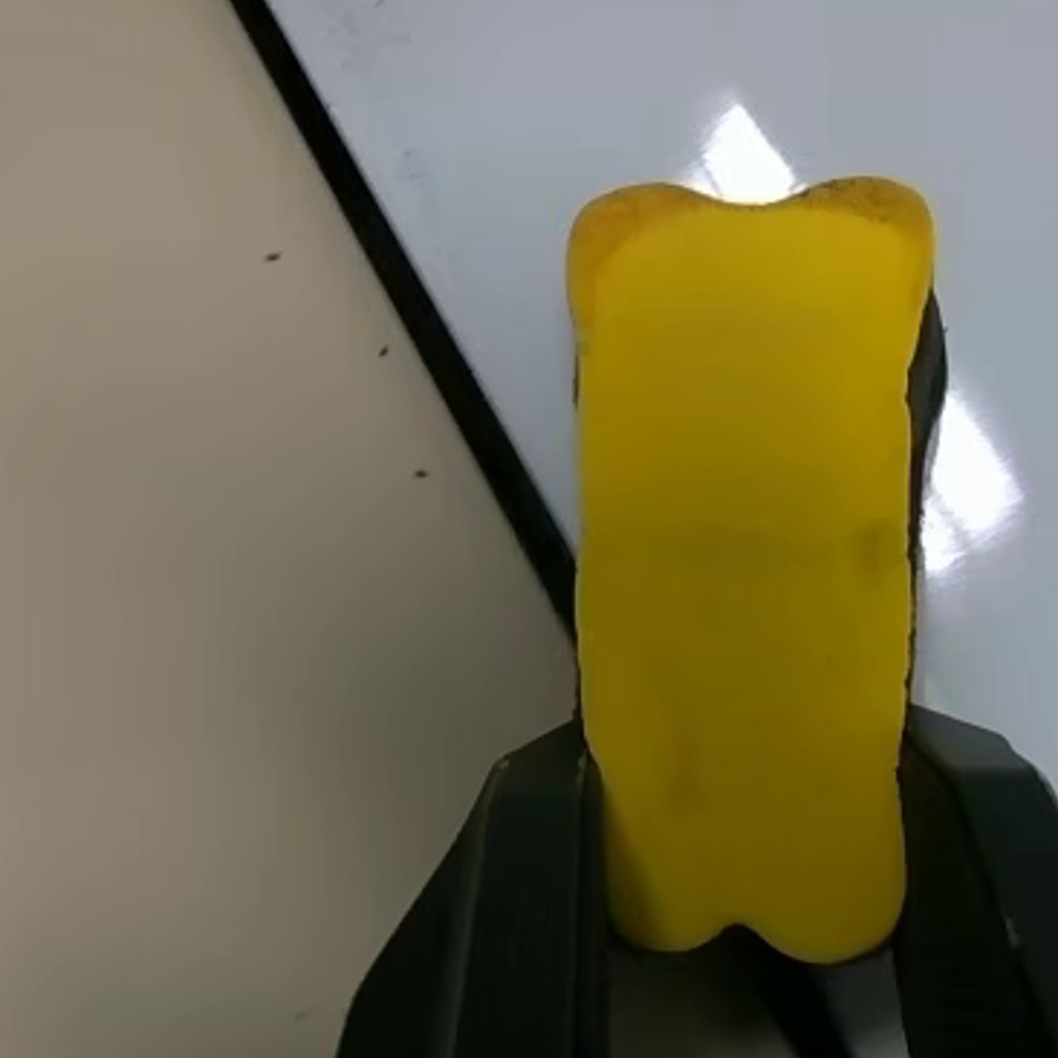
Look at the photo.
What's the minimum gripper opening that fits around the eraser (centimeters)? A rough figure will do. 3
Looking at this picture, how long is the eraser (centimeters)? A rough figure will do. 6
